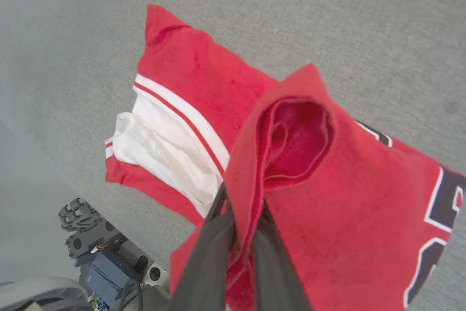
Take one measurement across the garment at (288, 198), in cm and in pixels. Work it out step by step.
Actual size ≈ 25.9 cm
Edge pixels: (115, 133), (439, 256)
Apparent size = √((439 − 115)² + (256 − 133)²) = 347 px
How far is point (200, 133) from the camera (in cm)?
17.4
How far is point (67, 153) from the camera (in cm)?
26.1
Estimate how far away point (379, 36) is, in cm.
16.0
